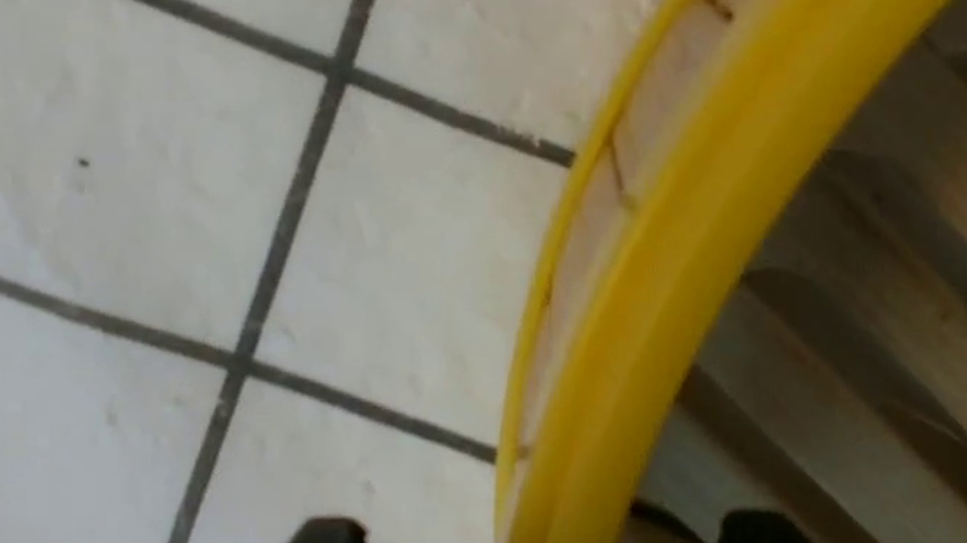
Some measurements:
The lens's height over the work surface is 15.6 centimeters.
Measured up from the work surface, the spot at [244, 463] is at 0.0 centimeters.
